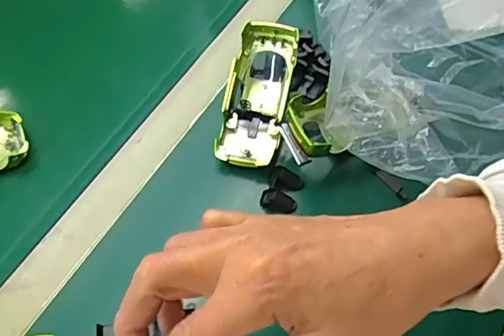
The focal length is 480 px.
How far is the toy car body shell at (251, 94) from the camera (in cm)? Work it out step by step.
Edge pixels: (275, 22), (243, 167)
Real size ≈ 13.3 cm
Size in pixels = √((275 − 243)² + (167 − 22)²) = 148 px
Depth = focal length × real size ÷ size in pixels = 480 × 13.3 ÷ 148 = 43.1 cm
